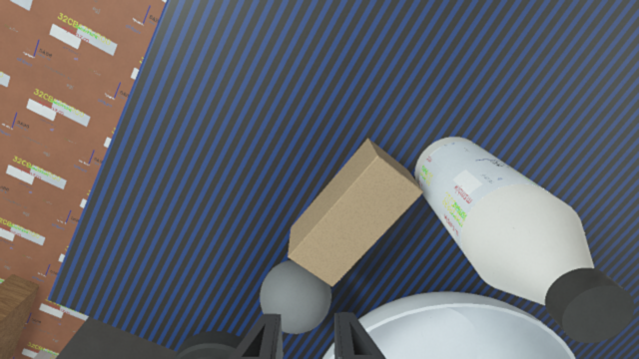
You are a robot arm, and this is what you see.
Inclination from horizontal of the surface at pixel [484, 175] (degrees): 90
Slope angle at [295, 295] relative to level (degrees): 38
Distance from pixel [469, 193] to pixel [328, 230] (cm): 10.8
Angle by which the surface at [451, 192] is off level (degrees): 90
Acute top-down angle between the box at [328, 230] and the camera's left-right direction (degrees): 51
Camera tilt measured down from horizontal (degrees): 69
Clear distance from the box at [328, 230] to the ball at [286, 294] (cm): 0.6
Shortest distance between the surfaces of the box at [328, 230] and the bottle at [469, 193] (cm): 0.7
